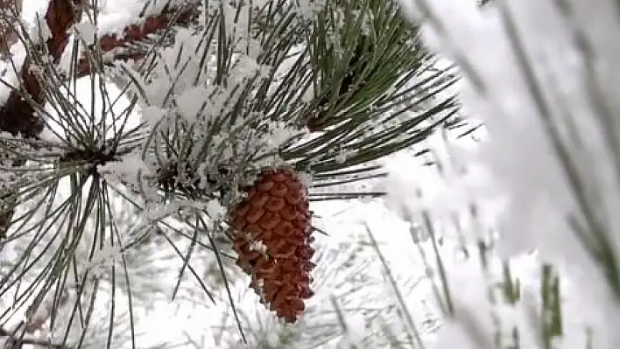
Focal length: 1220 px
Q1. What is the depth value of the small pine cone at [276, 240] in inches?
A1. around 27.0 inches

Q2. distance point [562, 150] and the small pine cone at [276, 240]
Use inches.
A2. around 13.3 inches

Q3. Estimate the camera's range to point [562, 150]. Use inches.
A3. around 14.4 inches

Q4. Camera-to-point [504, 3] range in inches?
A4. around 14.4 inches

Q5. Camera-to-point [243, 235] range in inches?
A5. around 27.1 inches

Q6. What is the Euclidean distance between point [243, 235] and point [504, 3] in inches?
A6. around 13.7 inches

